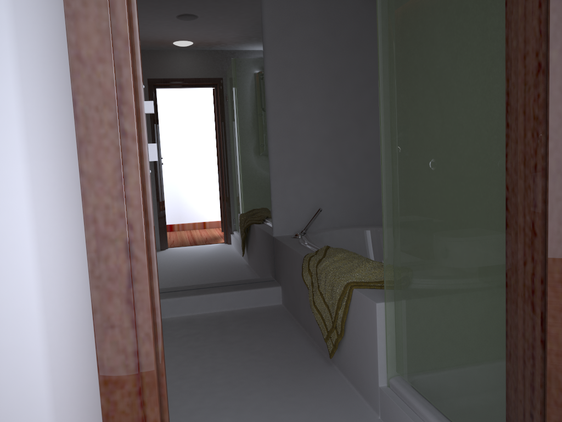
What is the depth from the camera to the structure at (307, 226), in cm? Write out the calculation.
Edges: (321, 208), (293, 238)
Actual size across the line of sight ≈ 28.5 cm
Size in the image = √((321 - 293)² + (238 - 208)²) = 41 px
Focal length ≈ 490 px
Depth = focal length · actual size / size in the image = 490 · 28.5 / 41 = 340.6 cm
